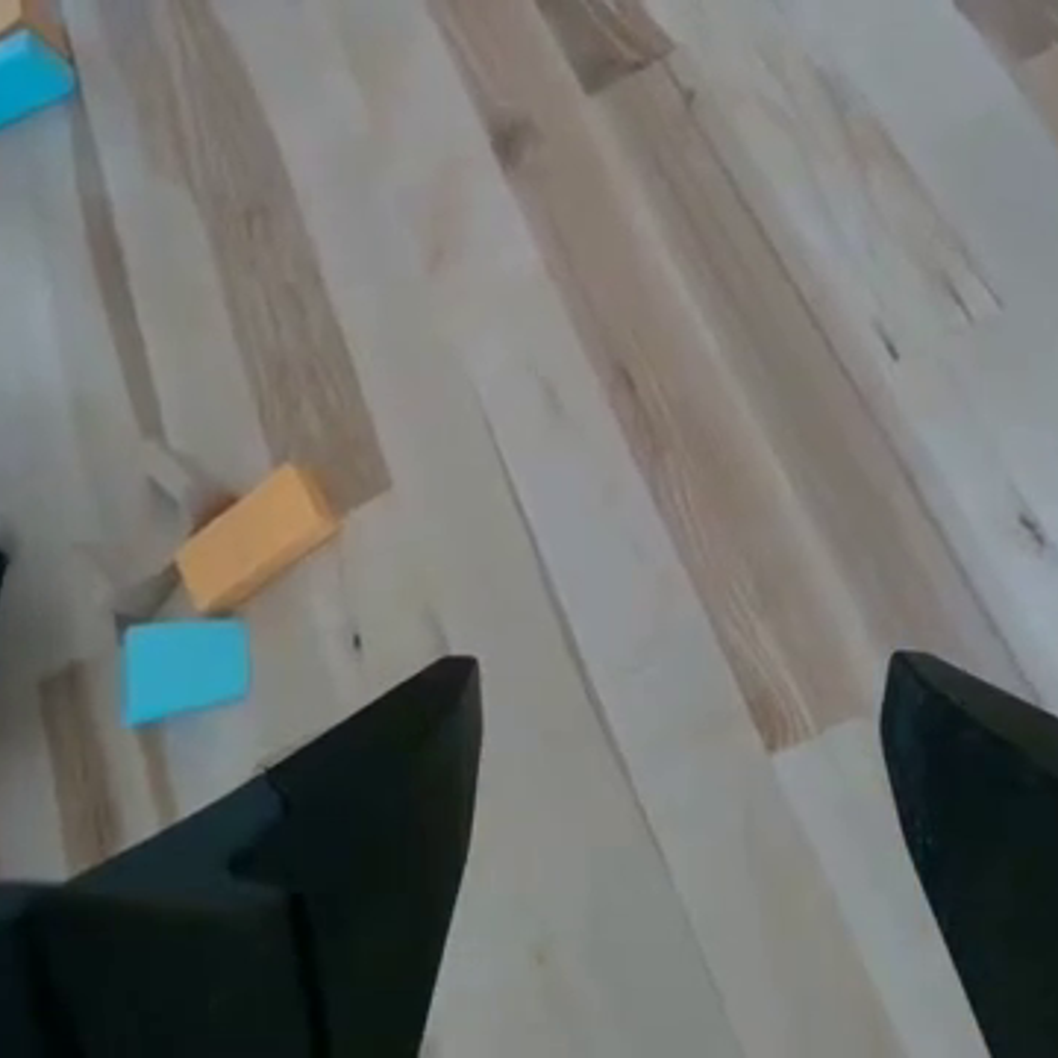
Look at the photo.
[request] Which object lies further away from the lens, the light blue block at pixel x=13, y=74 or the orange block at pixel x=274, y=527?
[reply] The farther one is the light blue block.
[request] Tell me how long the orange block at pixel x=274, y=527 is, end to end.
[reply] Roughly 6.5 cm at its longest.
